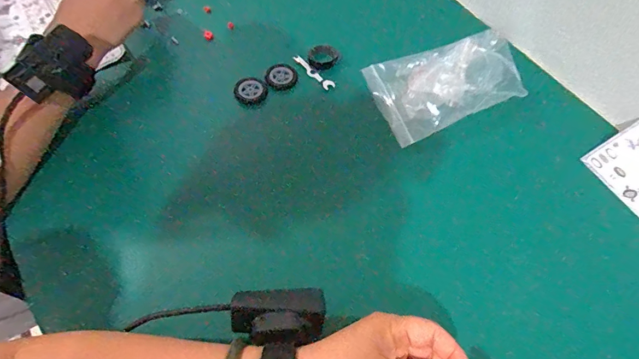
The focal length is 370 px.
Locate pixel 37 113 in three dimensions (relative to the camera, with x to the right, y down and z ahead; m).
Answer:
(-0.261, -0.060, 0.361)

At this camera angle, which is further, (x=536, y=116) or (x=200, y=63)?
(x=200, y=63)

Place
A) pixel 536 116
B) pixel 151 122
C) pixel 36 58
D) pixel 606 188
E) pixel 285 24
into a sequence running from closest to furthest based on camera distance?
pixel 36 58 → pixel 606 188 → pixel 536 116 → pixel 151 122 → pixel 285 24

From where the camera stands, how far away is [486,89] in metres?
0.423

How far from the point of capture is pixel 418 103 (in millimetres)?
407

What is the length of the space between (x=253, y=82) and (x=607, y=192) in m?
0.407

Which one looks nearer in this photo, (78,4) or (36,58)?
(36,58)

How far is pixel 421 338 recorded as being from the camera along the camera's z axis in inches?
10.26

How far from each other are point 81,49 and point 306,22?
0.347 m

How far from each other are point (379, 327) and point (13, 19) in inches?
22.24

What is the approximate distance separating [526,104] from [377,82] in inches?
6.96

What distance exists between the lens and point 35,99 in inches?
13.83

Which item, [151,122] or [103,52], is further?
[151,122]

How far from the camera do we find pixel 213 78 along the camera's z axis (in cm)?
54.3

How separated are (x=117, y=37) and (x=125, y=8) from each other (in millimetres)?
32

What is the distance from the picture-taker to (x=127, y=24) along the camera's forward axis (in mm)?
427

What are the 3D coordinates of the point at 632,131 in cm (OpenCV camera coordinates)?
(34.5, -5.3, 40.2)

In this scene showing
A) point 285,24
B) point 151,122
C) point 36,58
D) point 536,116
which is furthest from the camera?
point 285,24

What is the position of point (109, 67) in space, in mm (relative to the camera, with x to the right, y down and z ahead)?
(-242, -129, 447)

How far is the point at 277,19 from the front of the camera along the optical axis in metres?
0.578

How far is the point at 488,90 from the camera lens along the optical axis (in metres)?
0.422

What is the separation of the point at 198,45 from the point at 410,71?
0.287m

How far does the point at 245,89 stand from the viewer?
0.434 metres
